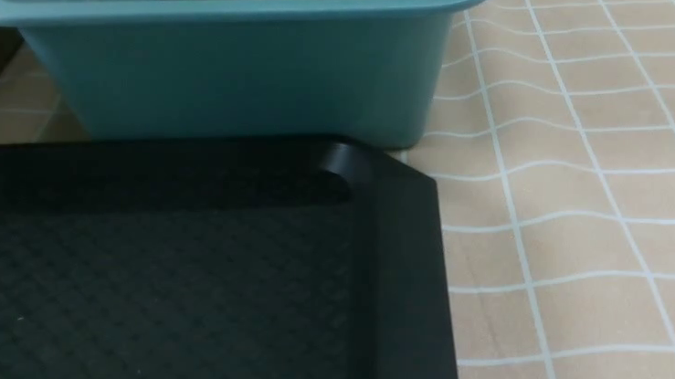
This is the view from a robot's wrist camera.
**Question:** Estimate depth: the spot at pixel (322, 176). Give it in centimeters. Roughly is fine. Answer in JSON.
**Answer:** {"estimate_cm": 39}

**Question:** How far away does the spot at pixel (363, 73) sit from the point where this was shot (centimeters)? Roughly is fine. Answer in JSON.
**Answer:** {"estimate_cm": 37}

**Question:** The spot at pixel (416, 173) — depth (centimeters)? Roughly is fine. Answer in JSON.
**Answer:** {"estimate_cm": 35}

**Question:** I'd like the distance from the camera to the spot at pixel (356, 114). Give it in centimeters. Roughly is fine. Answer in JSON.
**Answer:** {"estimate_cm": 40}

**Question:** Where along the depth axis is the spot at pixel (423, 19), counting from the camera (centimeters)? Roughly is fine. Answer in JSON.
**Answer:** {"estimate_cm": 35}

